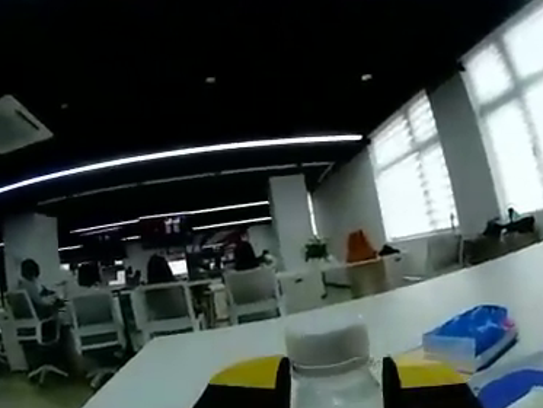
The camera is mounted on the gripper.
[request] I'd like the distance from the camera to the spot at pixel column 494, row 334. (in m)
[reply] 0.329 meters.
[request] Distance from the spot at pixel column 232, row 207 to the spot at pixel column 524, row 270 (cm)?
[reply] 454.5 centimeters.
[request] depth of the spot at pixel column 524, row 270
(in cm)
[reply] 77.1 centimeters.
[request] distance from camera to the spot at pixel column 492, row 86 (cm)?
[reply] 215.1 centimeters.
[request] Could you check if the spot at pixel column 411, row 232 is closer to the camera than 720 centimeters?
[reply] Yes.
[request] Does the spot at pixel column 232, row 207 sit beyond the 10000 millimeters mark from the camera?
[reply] No.
